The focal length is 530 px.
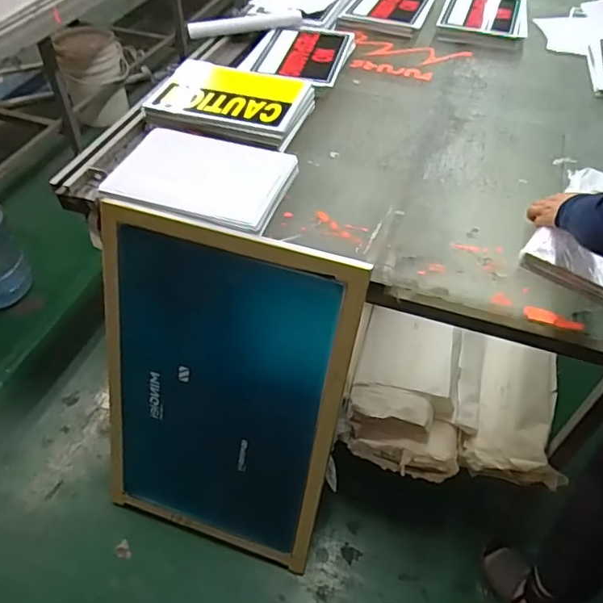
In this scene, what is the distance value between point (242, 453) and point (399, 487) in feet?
1.716

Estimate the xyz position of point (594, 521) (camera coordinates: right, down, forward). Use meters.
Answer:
(0.504, 0.379, 0.906)

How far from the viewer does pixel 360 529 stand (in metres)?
1.478

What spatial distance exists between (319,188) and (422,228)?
0.246 meters

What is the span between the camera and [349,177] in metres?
1.211

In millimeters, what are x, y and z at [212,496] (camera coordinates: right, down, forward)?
(-237, 521, 1402)

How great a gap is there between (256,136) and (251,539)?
103.3cm

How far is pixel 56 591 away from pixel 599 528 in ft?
4.236

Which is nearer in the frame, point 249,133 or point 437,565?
point 249,133

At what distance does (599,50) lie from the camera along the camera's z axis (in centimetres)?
171.8

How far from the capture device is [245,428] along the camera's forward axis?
1.289 metres

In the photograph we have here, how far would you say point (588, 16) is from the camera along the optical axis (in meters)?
1.894

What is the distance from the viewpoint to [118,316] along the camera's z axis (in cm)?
120.0

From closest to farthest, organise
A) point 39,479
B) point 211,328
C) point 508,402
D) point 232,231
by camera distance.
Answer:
point 232,231 → point 211,328 → point 508,402 → point 39,479

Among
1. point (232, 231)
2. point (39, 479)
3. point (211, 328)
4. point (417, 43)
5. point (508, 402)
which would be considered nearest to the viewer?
point (232, 231)

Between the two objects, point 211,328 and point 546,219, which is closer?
point 546,219

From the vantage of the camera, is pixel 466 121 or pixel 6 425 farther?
pixel 6 425

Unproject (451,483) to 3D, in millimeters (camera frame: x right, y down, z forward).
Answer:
(429, 522, 1506)

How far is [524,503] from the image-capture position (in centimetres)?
139.7

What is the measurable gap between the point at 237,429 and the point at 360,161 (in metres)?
0.713

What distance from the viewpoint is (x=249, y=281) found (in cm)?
112.5

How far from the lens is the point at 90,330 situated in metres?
1.842

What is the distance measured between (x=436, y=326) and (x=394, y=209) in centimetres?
36.8
